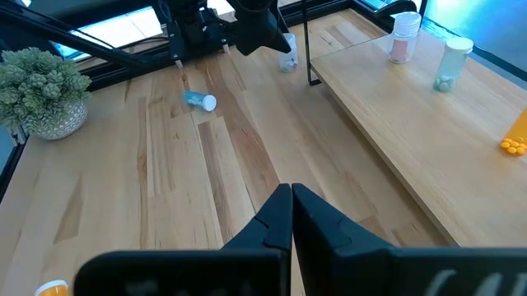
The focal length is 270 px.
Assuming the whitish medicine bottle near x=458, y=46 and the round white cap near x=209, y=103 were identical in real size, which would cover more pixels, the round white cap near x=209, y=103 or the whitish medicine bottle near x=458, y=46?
the whitish medicine bottle

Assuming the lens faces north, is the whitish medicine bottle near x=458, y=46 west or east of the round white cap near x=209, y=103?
east

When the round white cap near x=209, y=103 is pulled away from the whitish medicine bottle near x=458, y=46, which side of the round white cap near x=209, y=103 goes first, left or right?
left

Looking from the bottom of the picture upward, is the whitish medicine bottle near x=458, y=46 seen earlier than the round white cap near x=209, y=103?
no

